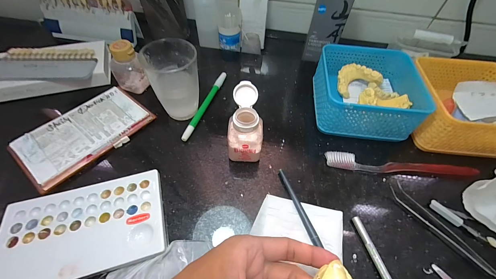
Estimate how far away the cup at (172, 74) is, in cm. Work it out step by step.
Opposite edges: (153, 41), (189, 119)
Actual size parallel to the image plane ≈ 11.7 cm
Size in the image = sqrt((189 - 153)^2 + (119 - 41)^2) = 86 px
Focal length ≈ 230 px
Distance = focal length * actual size / size in the image = 230 * 11.7 / 86 = 31.3 cm
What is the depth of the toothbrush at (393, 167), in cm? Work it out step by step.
Opposite edges: (325, 156), (477, 174)
Actual size parallel to the image plane ≈ 19.6 cm
Size in the image = sqrt((477 - 325)^2 + (174 - 156)^2) = 153 px
Distance = focal length * actual size / size in the image = 230 * 19.6 / 153 = 29.5 cm
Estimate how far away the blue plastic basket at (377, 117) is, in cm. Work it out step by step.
Opposite edges: (313, 98), (433, 99)
Actual size parallel to the image plane ≈ 17.6 cm
Size in the image = sqrt((433 - 313)^2 + (99 - 98)^2) = 120 px
Distance = focal length * actual size / size in the image = 230 * 17.6 / 120 = 33.7 cm
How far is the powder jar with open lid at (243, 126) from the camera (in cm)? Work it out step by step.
Opposite edges: (245, 80), (245, 162)
Actual size parallel to the image plane ≈ 10.1 cm
Size in the image = 162 - 80 = 82 px
Distance = focal length * actual size / size in the image = 230 * 10.1 / 82 = 28.3 cm
